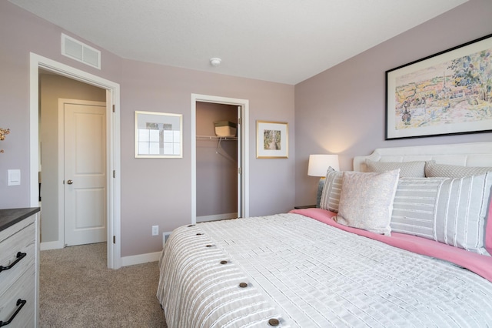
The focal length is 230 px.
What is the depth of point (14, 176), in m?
1.838
